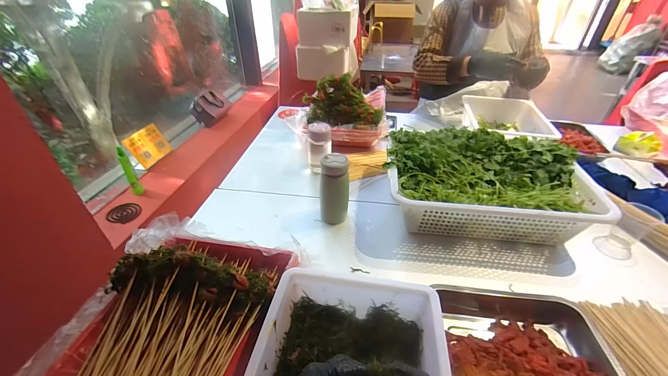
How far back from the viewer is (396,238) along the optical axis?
2.160 feet

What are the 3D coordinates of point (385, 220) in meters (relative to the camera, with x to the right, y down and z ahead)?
(0.123, 0.077, 0.701)

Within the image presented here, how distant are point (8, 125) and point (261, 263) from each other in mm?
573

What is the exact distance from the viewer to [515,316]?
52.8cm

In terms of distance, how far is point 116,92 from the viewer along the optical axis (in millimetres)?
2334

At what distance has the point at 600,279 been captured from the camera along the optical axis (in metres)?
0.57

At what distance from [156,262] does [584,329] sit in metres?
0.63

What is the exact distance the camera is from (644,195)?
723mm

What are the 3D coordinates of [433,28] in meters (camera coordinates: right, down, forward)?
(0.392, -0.627, 1.164)

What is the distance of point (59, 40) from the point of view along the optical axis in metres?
1.75

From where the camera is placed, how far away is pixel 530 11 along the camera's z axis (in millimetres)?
1125

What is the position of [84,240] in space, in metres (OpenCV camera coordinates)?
(-0.607, 0.127, 0.718)

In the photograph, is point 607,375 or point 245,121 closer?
point 607,375

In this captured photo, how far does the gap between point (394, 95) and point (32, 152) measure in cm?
250.5

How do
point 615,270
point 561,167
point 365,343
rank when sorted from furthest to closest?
point 561,167 → point 615,270 → point 365,343

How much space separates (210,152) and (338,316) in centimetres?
120.9

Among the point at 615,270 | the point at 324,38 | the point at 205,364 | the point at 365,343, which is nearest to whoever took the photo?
the point at 205,364

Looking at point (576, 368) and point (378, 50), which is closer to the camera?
point (576, 368)

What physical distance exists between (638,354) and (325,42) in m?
1.63

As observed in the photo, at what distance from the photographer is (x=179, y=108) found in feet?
6.94

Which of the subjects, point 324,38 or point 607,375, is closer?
point 607,375

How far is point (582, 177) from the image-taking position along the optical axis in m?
0.64

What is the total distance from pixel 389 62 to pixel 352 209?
1.64 metres
